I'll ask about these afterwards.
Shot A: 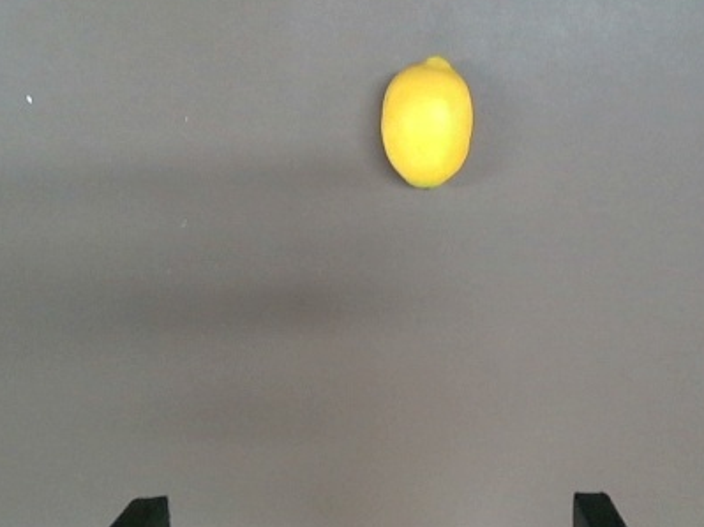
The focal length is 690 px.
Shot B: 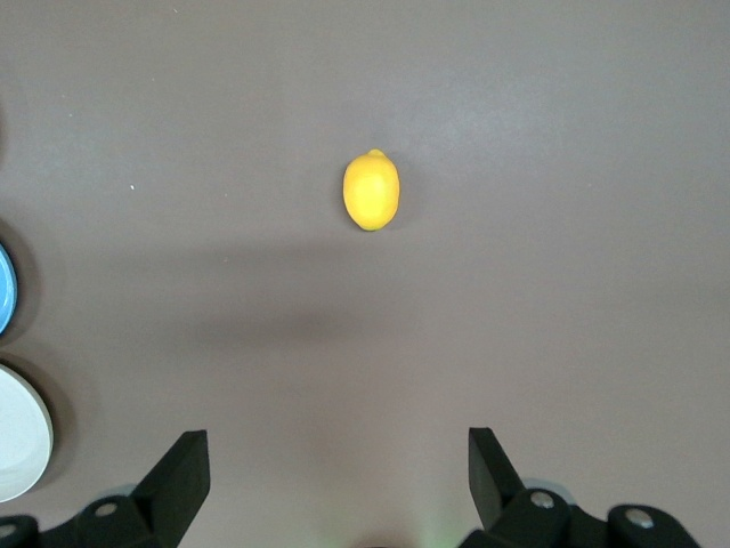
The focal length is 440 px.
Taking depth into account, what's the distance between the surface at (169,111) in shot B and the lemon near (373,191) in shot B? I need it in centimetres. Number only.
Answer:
26.9
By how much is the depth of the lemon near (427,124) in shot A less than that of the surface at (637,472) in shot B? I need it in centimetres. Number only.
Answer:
15.0
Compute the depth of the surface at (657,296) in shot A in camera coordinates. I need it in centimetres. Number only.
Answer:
52.7
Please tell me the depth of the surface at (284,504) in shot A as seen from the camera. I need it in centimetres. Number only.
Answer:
60.5
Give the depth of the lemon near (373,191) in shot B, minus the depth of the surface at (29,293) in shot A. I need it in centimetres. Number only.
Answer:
-9.2
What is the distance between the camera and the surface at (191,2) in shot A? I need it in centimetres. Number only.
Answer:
50.4
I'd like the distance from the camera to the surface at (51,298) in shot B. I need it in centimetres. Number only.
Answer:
58.1
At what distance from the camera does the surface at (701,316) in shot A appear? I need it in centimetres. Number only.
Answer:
52.8
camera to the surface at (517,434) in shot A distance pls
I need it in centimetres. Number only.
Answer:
56.9
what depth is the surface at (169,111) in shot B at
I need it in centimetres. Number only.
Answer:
52.6
